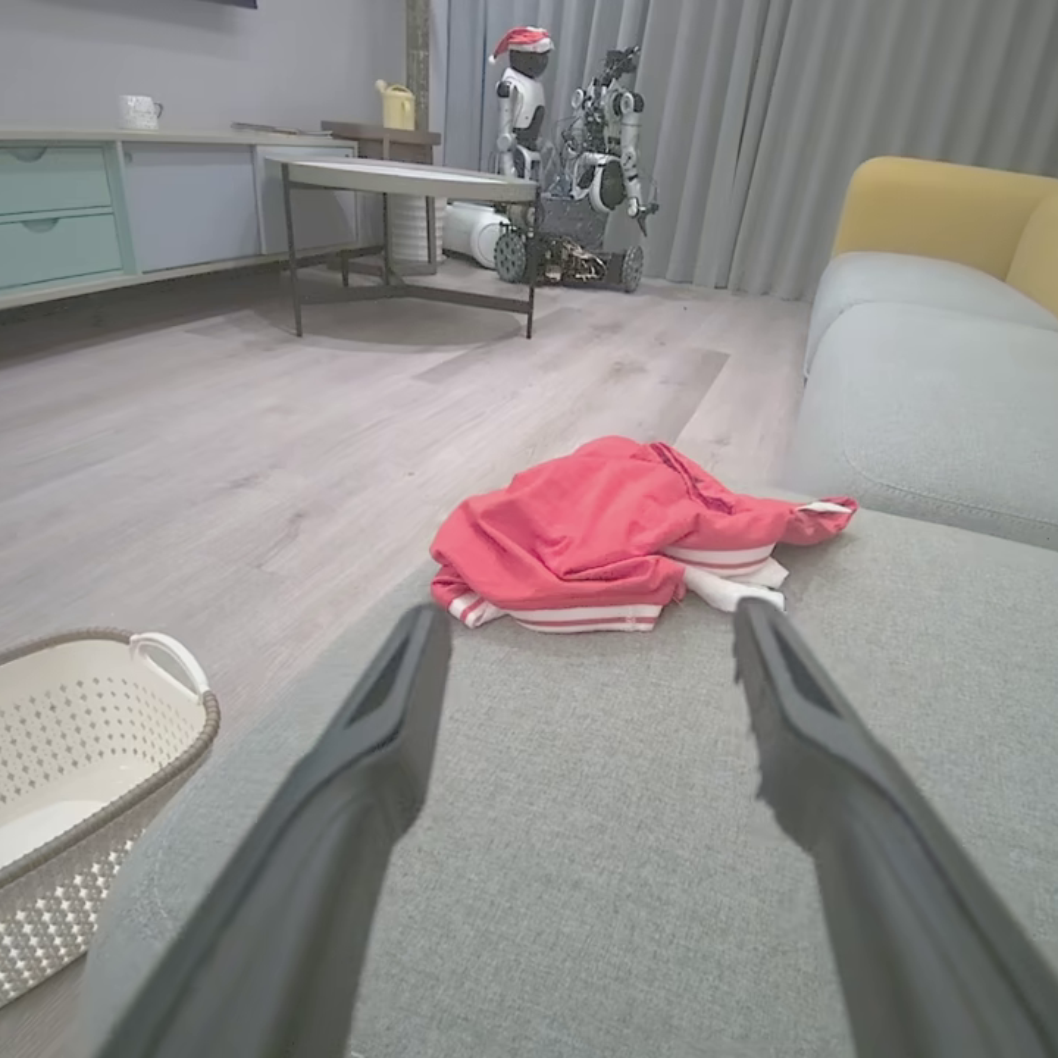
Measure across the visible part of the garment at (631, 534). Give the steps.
Real size ~ 24.8 cm
Endpoints: (437, 534), (836, 534)
Size in the image = 836 - 437 = 399 px
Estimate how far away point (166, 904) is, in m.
0.255
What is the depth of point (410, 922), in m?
0.243
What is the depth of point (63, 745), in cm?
67.7
